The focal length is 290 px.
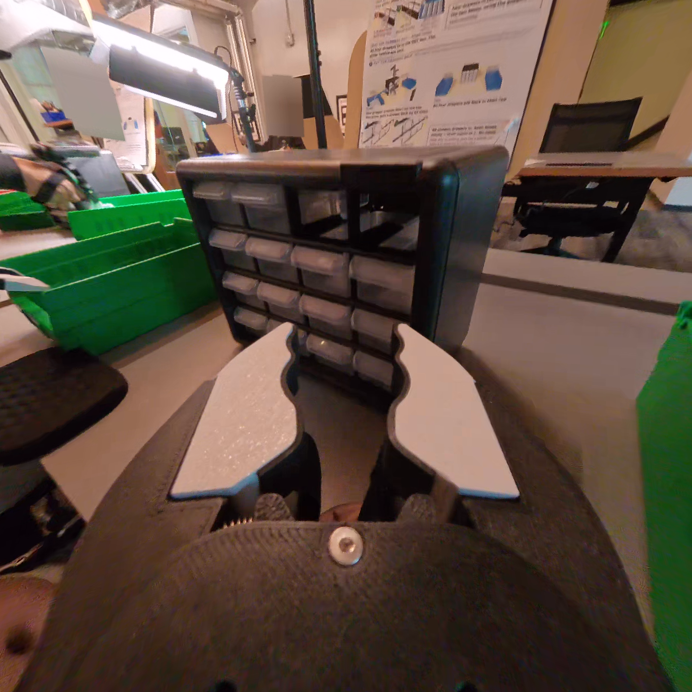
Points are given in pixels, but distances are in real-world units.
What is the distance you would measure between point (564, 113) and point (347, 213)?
252.6 centimetres

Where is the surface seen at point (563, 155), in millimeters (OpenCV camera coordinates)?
(1272, -1114, 1697)

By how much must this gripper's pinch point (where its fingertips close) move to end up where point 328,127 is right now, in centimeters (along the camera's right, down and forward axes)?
(-11.0, -137.6, 169.1)

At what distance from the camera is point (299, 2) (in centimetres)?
406.9

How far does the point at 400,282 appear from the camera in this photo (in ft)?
0.66

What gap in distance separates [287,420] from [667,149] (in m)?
5.70

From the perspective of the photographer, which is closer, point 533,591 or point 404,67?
point 533,591

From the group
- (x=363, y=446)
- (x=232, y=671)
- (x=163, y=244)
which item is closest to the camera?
(x=232, y=671)

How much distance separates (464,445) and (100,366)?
16.92 inches

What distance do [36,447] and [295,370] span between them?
327mm

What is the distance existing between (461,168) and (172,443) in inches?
7.34

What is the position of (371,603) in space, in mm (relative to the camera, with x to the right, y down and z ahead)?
(4, 38, 43)

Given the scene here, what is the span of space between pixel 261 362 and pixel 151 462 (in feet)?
0.14

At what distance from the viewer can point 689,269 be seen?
206.8 centimetres

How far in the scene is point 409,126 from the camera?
51.4 centimetres

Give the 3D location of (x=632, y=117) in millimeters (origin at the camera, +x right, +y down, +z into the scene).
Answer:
(1685, -1344, 1709)

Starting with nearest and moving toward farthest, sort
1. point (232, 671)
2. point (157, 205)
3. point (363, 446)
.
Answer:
point (232, 671) < point (363, 446) < point (157, 205)

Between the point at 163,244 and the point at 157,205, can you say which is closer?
the point at 163,244

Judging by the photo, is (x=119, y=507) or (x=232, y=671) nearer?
(x=232, y=671)

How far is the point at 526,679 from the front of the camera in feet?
0.12

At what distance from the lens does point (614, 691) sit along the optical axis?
37 mm

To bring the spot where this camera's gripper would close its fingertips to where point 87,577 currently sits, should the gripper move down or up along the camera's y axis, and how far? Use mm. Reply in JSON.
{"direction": "down", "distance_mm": 47}

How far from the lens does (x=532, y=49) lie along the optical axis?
0.40 metres

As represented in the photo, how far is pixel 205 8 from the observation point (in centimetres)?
412.0

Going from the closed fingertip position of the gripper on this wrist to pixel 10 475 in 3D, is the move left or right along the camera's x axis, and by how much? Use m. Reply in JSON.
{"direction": "left", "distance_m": 0.404}

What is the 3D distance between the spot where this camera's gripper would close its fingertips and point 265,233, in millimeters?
170

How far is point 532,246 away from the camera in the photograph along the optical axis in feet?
8.38
